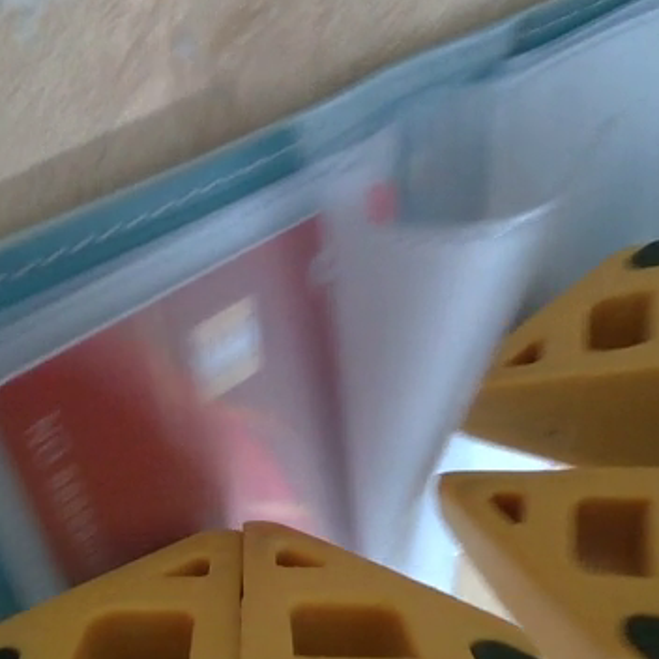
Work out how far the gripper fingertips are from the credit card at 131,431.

2.3 centimetres

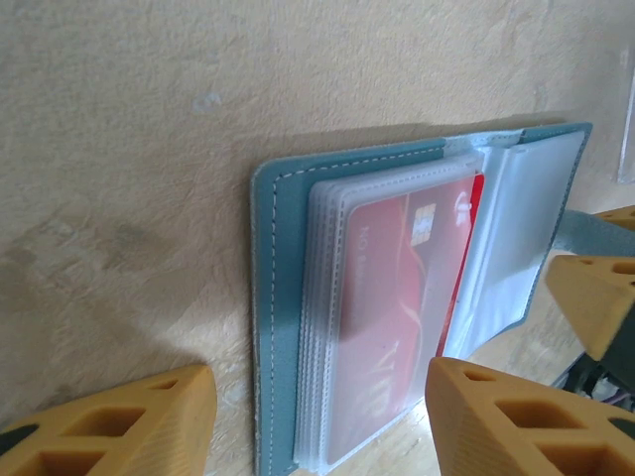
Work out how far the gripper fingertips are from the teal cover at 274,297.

2.2 centimetres

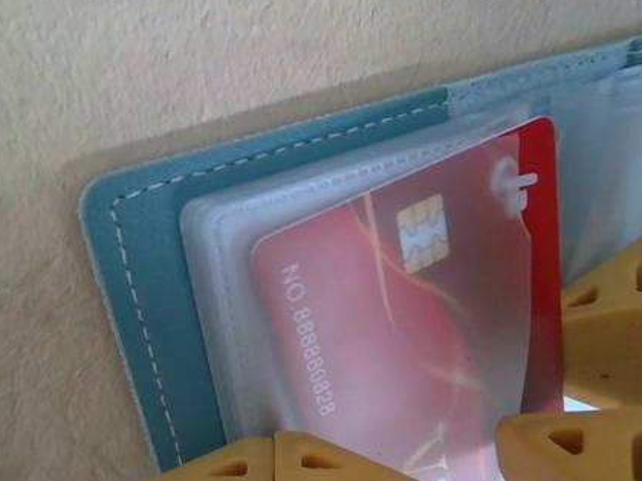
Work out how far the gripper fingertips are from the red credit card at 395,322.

2.9 centimetres

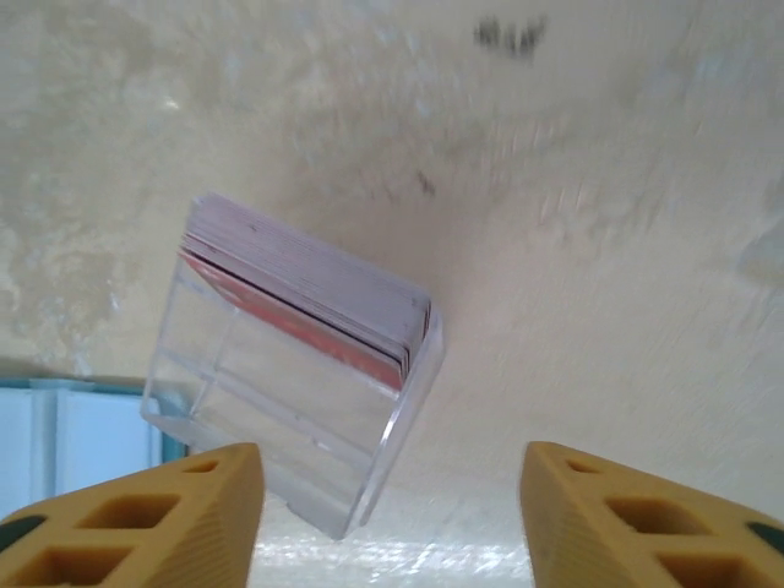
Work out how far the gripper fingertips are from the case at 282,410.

15.9 centimetres

